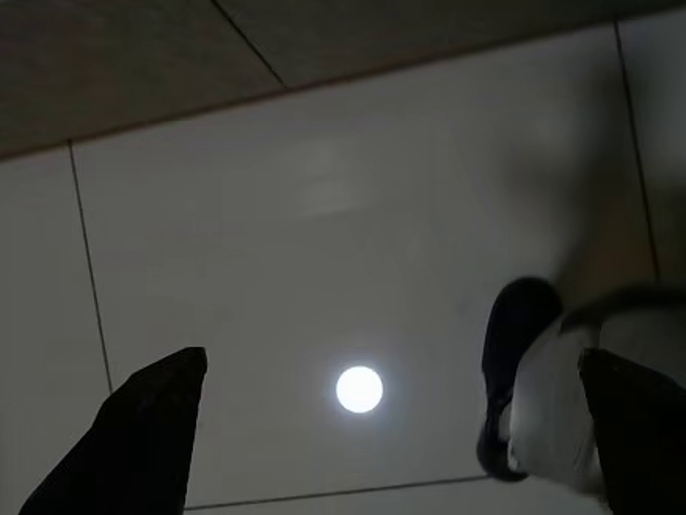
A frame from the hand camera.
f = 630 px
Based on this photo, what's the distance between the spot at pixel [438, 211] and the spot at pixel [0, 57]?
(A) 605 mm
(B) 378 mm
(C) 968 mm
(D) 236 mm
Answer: B
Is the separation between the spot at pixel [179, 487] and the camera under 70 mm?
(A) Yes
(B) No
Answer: B
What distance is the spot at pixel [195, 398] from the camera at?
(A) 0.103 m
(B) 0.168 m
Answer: A
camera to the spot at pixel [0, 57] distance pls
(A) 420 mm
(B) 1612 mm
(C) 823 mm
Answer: A
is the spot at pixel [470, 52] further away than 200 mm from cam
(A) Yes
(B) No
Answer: A
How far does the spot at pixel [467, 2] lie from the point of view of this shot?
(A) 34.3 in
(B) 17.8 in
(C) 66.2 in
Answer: B
